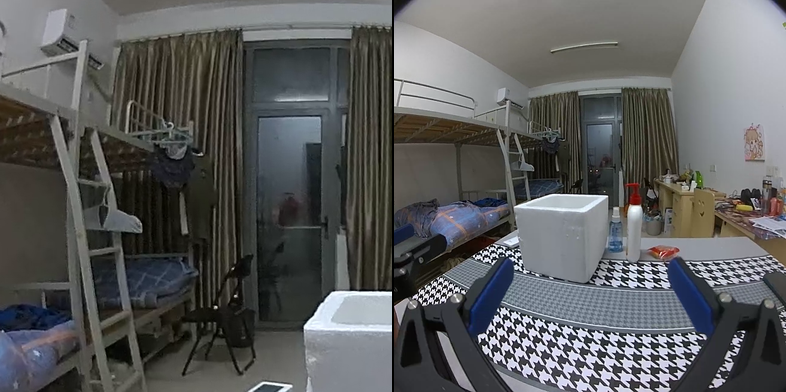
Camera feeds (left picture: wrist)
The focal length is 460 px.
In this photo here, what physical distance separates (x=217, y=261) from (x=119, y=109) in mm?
1746

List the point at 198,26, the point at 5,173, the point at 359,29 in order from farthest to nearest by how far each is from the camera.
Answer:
the point at 198,26 > the point at 359,29 > the point at 5,173

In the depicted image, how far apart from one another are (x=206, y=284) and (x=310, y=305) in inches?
37.52

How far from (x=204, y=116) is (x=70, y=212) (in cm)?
231.8

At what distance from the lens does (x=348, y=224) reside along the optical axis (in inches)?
146.23

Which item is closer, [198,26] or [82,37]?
[82,37]

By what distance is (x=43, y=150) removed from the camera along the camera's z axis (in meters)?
2.697

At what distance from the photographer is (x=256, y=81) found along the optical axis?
422.7 centimetres

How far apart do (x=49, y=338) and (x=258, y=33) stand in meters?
3.347

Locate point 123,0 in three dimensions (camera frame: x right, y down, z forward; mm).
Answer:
(-829, -1895, 4239)

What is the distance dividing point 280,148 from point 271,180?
297 mm

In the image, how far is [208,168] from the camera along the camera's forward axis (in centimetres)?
393.2

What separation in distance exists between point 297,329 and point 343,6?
3016 mm

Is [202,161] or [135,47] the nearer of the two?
[202,161]

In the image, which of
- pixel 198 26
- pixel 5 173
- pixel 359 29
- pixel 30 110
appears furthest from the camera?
pixel 198 26

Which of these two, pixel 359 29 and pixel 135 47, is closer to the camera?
pixel 359 29

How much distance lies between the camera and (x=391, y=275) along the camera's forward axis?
3.528 metres

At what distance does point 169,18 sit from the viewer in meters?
4.392

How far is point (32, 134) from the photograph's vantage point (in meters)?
2.278

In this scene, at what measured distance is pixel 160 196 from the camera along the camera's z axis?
4.147 m

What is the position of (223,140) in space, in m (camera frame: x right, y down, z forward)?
(0.226, -0.476, 4.061)

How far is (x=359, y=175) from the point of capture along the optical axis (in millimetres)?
3719

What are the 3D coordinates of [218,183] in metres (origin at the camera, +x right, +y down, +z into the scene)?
(0.192, -0.107, 4.029)
